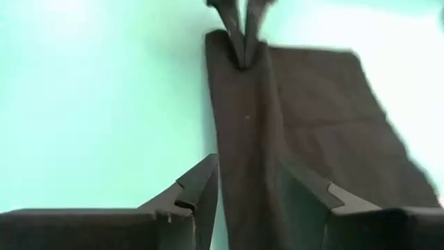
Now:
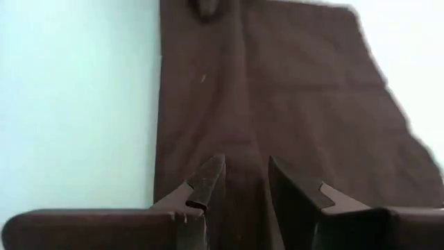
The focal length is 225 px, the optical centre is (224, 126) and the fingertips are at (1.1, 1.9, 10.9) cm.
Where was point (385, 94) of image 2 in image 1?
[385, 125]
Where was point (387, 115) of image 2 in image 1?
[388, 143]
